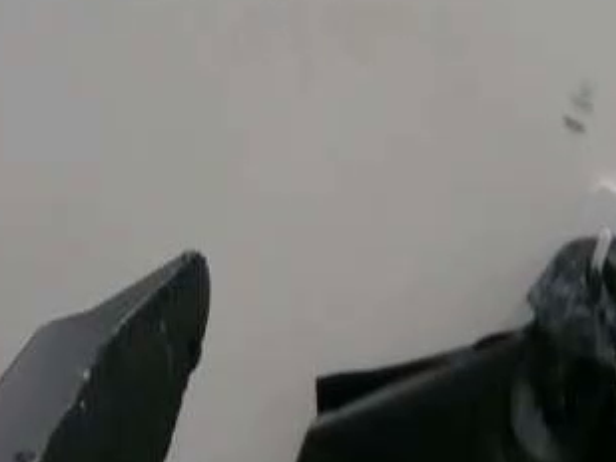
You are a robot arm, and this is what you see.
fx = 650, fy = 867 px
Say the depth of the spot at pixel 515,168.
About 17.9 in
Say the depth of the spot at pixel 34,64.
About 28.3 in
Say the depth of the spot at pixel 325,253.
About 20.8 in
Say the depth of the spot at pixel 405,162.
About 19.7 in
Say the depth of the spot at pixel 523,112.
About 18.0 in
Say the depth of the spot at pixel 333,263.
About 20.6 in
